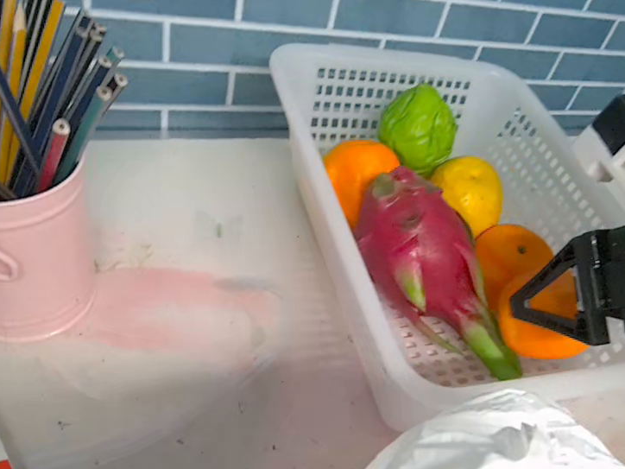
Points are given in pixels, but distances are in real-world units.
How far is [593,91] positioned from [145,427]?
71.1 centimetres

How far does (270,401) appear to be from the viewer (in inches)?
16.14

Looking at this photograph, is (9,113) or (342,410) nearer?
(9,113)

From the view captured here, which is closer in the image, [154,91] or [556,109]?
[154,91]

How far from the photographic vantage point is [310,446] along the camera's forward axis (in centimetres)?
39.1

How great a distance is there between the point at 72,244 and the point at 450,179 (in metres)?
0.310

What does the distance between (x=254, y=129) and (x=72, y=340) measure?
1.019 ft

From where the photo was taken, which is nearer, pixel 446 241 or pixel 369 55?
pixel 446 241

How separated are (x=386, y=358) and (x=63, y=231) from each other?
0.682ft

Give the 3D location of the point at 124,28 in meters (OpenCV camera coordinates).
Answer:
(-0.157, -0.157, 0.543)

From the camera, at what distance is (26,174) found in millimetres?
370

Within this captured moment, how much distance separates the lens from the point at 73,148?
355 mm

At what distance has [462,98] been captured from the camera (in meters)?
0.608

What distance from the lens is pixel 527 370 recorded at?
46.5cm

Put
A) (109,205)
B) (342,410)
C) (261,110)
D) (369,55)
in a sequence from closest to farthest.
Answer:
(342,410) → (109,205) → (369,55) → (261,110)

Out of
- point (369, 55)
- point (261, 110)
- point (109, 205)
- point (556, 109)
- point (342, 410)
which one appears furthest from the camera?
point (556, 109)

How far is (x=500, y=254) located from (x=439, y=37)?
265 millimetres

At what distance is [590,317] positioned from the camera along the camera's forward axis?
344 mm

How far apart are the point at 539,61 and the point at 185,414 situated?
58.6 centimetres

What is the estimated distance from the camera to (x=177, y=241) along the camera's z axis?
0.497 metres

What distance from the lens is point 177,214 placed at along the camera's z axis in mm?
517

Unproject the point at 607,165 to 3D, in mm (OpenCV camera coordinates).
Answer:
(197, -40, 382)

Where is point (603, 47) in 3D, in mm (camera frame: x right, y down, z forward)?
(371, -215, 746)
